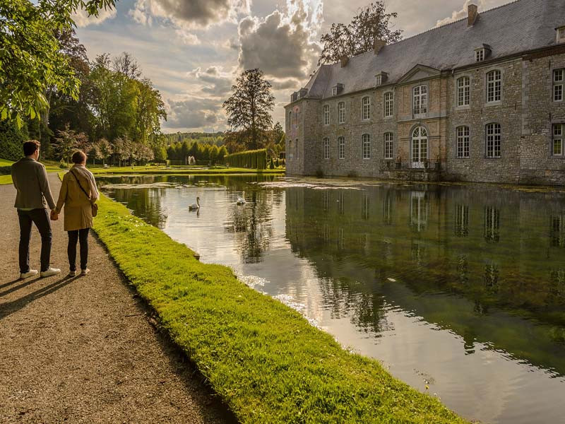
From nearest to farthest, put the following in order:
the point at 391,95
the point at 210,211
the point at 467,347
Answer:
1. the point at 467,347
2. the point at 210,211
3. the point at 391,95

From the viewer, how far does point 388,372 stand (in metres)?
3.62

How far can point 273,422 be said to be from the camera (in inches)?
106

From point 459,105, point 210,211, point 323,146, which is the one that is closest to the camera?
point 210,211

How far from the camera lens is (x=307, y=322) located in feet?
14.7

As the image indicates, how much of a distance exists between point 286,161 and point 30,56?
4608 cm

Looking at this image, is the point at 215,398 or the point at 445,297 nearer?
the point at 215,398

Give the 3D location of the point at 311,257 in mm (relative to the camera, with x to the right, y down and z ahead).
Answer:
(548, 873, 7930)

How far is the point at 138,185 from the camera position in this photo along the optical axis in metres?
28.1

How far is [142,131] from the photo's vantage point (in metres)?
65.5

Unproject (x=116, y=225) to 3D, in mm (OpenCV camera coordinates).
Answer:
(-4102, 341, 10242)

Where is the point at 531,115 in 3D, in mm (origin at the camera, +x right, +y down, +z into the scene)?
(15284, -5919, 25391)

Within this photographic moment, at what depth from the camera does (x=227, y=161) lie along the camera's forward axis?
7781cm

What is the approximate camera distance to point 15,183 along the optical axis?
612cm

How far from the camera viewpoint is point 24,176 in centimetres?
605

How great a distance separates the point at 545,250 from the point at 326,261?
4.43m

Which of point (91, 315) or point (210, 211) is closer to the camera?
point (91, 315)

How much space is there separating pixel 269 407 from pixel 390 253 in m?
5.78

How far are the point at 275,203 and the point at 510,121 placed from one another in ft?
61.5

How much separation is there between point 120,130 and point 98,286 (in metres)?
62.2

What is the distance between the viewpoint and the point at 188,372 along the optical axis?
3.44 meters

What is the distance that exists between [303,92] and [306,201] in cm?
3050

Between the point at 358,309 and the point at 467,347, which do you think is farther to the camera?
the point at 358,309
